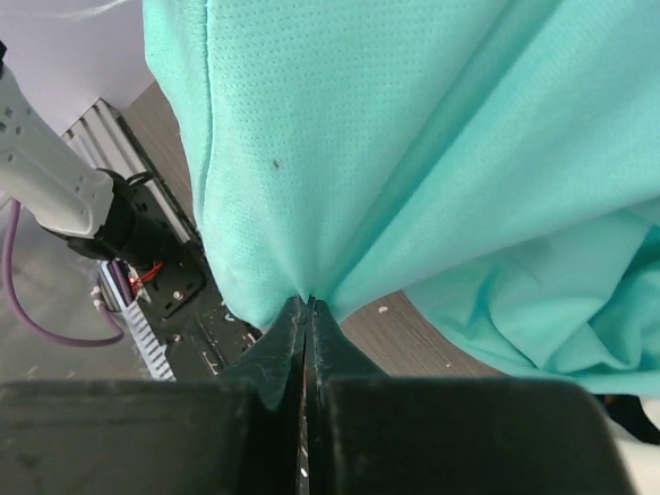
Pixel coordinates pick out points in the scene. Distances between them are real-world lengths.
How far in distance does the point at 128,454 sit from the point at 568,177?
5.85 inches

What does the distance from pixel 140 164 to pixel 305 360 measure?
24.08 inches

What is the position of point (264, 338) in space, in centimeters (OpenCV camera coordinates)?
(-1.6, 2.2, 10.5)

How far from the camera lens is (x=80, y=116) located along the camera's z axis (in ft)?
2.342

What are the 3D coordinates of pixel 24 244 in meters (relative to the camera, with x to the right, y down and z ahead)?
(-0.475, -0.005, 0.666)

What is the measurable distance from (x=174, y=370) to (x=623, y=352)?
42.8cm

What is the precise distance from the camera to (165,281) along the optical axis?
530mm

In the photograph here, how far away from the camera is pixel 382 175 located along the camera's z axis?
13.4 cm

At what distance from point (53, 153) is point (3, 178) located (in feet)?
0.136

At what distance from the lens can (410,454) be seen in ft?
0.099

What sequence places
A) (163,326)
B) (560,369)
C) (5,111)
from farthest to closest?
(163,326) → (5,111) → (560,369)

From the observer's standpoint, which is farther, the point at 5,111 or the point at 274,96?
the point at 5,111

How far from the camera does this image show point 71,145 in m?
0.699

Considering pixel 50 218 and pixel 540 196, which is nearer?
pixel 540 196

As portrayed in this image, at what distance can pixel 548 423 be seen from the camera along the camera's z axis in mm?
32

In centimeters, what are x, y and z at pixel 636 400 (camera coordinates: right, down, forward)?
(17.0, 8.5, 24.9)

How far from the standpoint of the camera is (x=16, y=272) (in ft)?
2.137

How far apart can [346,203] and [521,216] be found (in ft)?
0.197

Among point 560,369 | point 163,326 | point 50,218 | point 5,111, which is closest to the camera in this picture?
point 560,369

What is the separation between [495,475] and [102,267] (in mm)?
644

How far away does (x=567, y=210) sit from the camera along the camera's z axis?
0.490 feet

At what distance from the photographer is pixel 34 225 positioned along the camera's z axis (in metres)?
0.671

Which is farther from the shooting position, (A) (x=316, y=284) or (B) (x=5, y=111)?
(B) (x=5, y=111)
